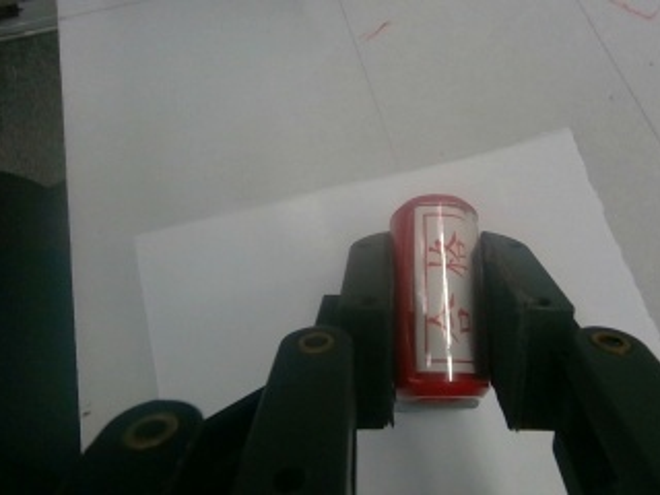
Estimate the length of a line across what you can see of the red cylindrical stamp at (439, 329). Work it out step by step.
Real size: about 4.3 cm
Edge pixels: (434, 194), (443, 403)
Size in the image = sqrt((443 - 434)^2 + (403 - 194)^2) = 209 px
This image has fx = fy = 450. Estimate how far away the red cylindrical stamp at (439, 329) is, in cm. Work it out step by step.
Depth = focal length * real size / size in the image = 450 * 4.3 / 209 = 9.3 cm
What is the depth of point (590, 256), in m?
0.141
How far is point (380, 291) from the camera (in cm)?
8.0
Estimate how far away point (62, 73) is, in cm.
16.2
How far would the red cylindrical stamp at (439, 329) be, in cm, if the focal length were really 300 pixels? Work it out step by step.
Depth = focal length * real size / size in the image = 300 * 4.3 / 209 = 6.2 cm
